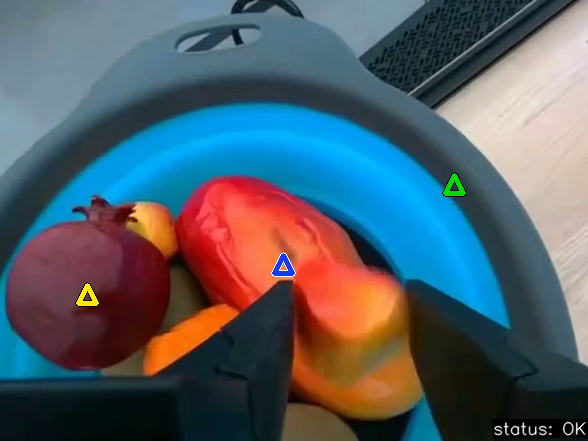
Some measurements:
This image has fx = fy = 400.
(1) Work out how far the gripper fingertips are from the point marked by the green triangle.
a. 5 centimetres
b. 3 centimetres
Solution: a
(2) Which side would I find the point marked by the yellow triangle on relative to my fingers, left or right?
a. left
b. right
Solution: a
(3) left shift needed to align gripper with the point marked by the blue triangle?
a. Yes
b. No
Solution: a
